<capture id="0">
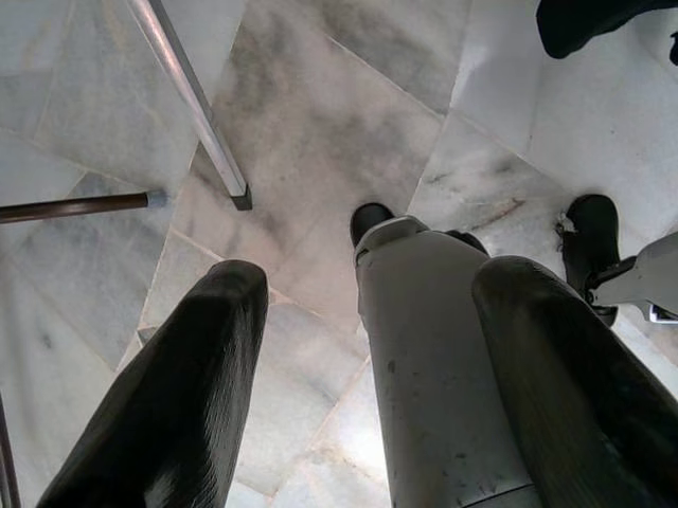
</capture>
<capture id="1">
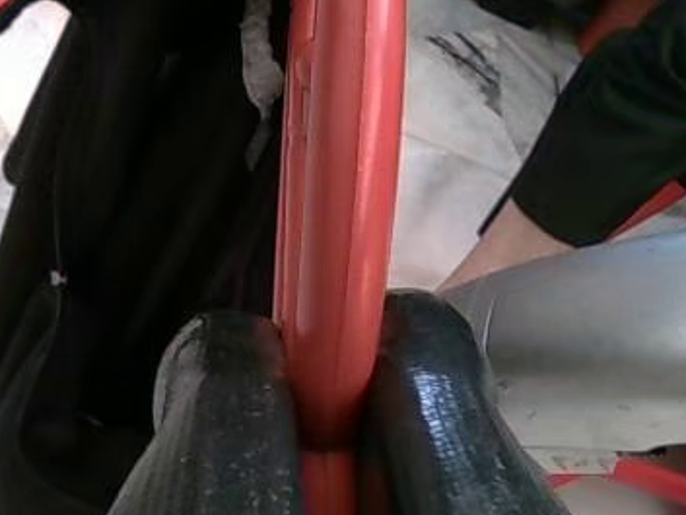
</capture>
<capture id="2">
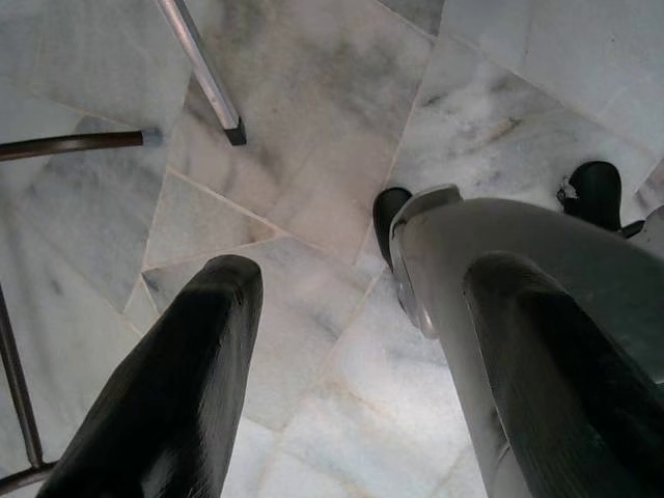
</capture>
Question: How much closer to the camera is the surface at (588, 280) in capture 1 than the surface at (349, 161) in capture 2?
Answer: 285 millimeters

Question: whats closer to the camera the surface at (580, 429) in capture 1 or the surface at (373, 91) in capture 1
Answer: The surface at (373, 91) in capture 1

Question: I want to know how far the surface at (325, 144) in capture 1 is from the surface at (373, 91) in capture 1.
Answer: Roughly 6 millimeters

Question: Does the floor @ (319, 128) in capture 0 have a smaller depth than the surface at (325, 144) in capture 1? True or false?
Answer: False

